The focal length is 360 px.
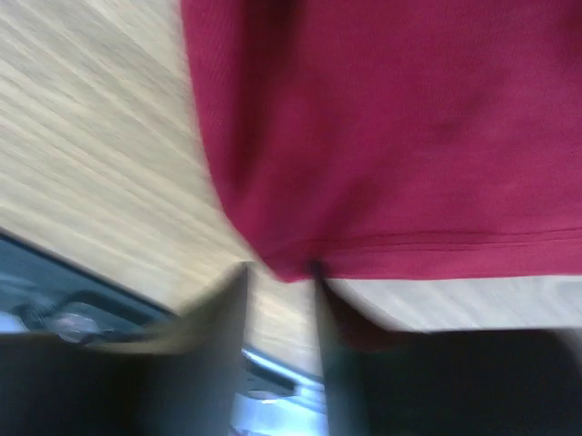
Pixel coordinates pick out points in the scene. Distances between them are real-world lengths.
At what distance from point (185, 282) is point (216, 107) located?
11.7cm

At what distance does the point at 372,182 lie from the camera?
0.113 metres

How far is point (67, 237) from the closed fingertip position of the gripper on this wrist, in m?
0.107

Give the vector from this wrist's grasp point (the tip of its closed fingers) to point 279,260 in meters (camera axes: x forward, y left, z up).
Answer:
(0.004, 0.000, 0.002)

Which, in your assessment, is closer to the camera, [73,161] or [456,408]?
[456,408]

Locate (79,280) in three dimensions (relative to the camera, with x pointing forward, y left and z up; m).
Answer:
(0.206, 0.123, -0.034)

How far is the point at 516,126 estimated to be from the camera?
0.090 meters

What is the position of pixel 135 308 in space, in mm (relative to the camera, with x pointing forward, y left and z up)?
(224, 98, -55)

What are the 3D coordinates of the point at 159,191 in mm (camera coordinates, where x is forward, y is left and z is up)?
(133, 49, 11)

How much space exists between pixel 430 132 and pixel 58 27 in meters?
0.099

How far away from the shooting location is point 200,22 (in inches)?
3.16

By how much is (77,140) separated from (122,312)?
0.154 metres

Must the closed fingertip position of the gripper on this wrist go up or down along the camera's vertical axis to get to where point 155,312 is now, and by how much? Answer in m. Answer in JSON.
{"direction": "down", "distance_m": 0.039}

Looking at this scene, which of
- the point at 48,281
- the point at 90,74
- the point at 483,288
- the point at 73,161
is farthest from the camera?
the point at 48,281

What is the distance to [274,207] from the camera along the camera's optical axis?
0.414 ft

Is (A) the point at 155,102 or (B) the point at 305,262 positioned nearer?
(A) the point at 155,102

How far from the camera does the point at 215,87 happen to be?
93 mm

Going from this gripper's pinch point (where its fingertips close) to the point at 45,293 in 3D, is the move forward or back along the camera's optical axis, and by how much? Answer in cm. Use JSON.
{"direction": "forward", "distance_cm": 7.8}

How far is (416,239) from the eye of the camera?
130 mm

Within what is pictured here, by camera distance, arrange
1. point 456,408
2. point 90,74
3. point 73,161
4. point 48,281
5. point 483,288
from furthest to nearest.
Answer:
point 48,281, point 483,288, point 73,161, point 90,74, point 456,408

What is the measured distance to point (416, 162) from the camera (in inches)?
4.09

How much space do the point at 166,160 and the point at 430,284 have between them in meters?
0.117

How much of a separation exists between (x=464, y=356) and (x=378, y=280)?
0.128m

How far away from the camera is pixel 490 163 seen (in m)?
0.100

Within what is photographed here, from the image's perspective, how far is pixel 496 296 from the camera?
0.504 feet

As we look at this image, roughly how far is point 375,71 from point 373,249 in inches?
2.81

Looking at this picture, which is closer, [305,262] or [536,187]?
[536,187]
